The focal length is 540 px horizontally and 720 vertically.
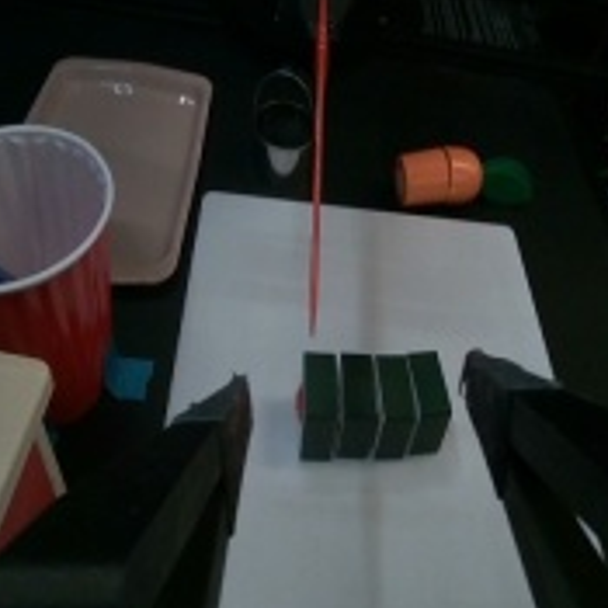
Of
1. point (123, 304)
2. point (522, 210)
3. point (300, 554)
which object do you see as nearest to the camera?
point (300, 554)

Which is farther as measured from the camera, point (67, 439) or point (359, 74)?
point (359, 74)

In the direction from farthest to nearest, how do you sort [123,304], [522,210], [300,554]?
[522,210], [123,304], [300,554]

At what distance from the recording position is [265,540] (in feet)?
1.080

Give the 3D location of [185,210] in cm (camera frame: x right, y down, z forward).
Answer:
(-10.1, -6.1, 47.3)

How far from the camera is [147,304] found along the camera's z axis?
421 millimetres

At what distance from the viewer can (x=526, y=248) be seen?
0.495 meters

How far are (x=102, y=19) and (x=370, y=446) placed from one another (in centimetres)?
53.9

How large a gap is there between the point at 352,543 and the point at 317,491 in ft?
0.112

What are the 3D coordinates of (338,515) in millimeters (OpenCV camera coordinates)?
(23, 101, 340)

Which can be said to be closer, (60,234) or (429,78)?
(60,234)

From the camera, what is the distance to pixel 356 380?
34.8cm

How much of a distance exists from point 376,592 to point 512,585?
86mm

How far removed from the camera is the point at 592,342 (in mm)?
437

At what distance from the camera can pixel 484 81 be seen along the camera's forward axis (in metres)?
0.669

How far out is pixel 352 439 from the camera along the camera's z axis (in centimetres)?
34.6

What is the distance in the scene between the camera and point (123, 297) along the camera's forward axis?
42.1 centimetres

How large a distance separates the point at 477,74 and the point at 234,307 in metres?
0.436

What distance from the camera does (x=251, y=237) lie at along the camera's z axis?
47.3cm

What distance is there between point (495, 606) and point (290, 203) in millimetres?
307

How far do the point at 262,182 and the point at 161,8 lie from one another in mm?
281

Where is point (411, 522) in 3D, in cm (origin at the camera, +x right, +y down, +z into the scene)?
(7.0, 10.6, 34.0)

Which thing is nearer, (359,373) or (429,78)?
(359,373)
